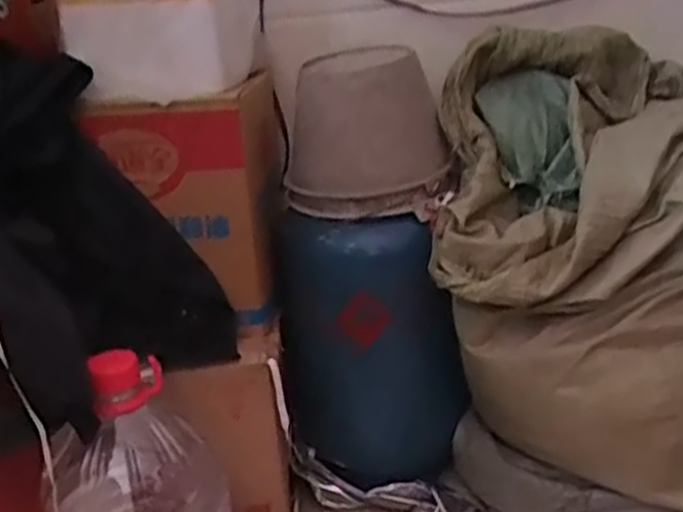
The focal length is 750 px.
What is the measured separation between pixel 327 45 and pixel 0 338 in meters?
0.63

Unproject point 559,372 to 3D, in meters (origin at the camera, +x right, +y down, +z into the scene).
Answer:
(0.285, 0.153, 0.980)

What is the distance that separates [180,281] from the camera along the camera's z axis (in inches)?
41.84

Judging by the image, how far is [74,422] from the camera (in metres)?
0.83

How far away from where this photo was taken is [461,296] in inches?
37.85

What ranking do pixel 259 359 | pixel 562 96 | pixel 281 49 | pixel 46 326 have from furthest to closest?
pixel 281 49 > pixel 259 359 > pixel 562 96 > pixel 46 326

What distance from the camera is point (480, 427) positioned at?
1.19 metres

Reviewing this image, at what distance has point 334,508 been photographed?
4.101 feet

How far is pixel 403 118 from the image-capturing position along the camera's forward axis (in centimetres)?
102.9

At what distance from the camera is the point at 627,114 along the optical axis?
3.480ft

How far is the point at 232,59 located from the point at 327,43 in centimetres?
15.6

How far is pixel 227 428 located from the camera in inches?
42.74

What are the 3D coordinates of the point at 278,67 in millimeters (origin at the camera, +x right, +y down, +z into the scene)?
(-106, -316, 1253)

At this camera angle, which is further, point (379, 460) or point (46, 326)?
point (379, 460)

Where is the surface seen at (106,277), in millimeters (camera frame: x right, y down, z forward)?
(-323, 29, 1033)

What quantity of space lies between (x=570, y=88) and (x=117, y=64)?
577 mm

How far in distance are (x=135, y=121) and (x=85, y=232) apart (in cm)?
16.5

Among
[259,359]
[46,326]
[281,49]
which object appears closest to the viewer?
[46,326]

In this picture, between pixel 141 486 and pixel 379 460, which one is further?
pixel 379 460

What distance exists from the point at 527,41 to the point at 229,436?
2.251 ft

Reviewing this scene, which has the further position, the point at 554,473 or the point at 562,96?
the point at 554,473

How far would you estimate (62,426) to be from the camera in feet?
2.68

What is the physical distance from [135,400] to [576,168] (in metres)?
0.64
